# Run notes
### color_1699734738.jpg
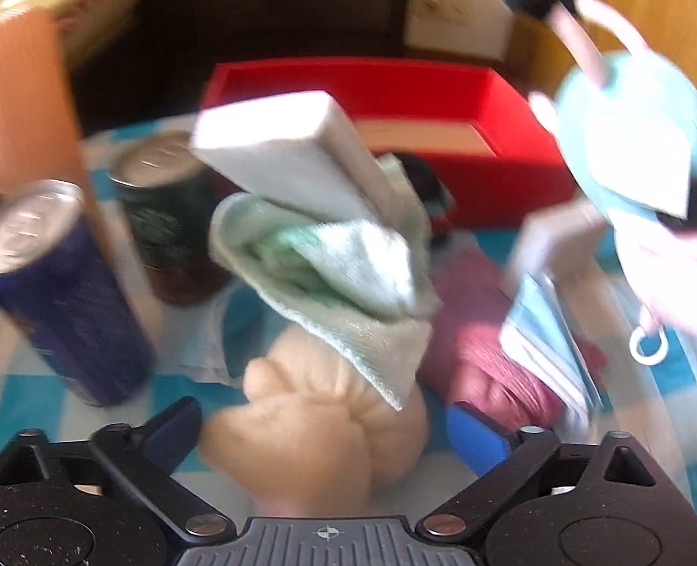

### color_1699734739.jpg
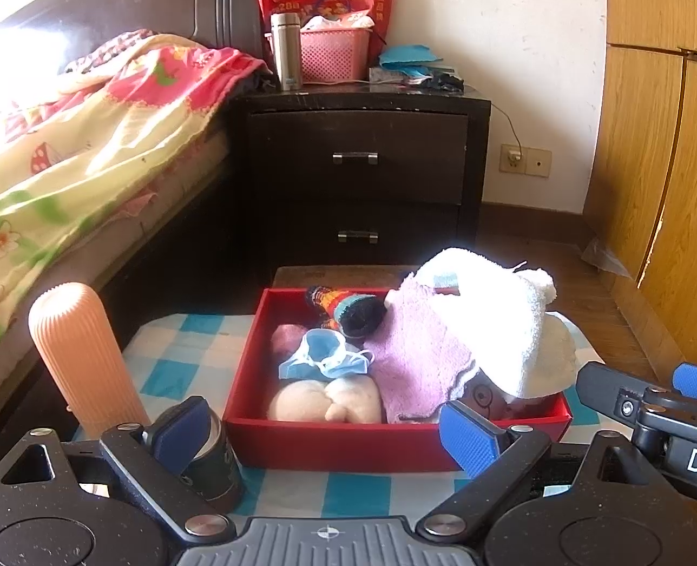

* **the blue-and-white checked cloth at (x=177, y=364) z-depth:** 42.4 cm
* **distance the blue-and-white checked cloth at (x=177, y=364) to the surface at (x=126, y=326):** 12.2 cm
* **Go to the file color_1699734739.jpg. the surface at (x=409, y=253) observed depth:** 90.4 cm
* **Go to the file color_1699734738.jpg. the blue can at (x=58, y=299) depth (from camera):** 11.7 cm
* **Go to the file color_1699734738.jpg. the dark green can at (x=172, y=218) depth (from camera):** 16.8 cm
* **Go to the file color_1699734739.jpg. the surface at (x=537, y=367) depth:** 25.2 cm
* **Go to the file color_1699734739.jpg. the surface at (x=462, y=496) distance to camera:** 6.5 cm
